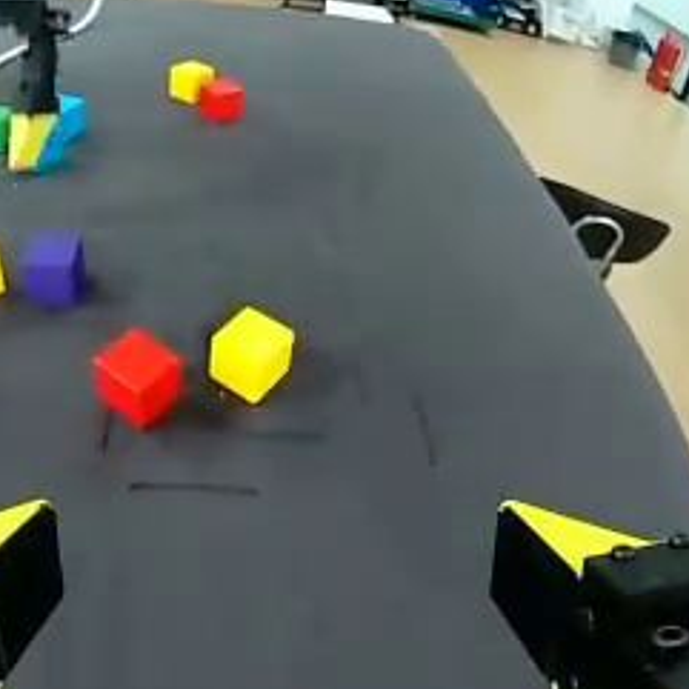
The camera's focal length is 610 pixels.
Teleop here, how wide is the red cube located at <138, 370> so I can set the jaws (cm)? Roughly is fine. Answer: I'd put it at 4 cm.
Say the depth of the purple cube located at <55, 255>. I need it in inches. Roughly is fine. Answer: 13 in or so.
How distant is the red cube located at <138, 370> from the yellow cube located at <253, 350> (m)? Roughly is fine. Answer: Roughly 0.06 m.
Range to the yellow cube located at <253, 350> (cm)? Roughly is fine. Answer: 29 cm, roughly.
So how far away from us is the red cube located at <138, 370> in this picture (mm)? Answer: The camera is 271 mm from the red cube located at <138, 370>.
